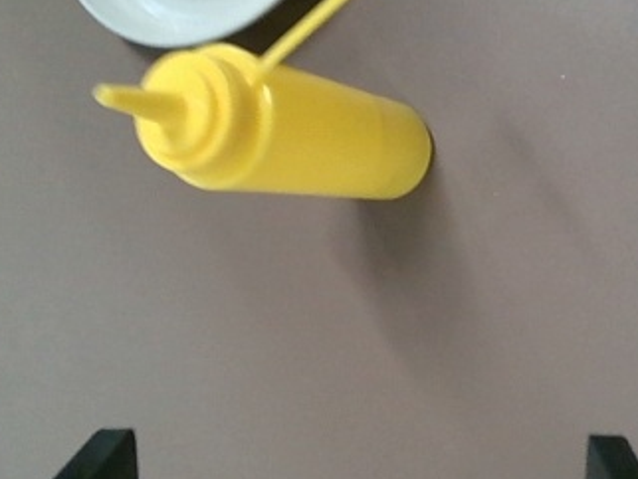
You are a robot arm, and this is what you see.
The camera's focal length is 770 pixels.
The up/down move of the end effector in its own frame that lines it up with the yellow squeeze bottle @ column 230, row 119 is 6.8 centimetres up.
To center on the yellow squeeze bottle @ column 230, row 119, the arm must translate left.
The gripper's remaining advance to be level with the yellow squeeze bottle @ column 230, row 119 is 7.5 centimetres.
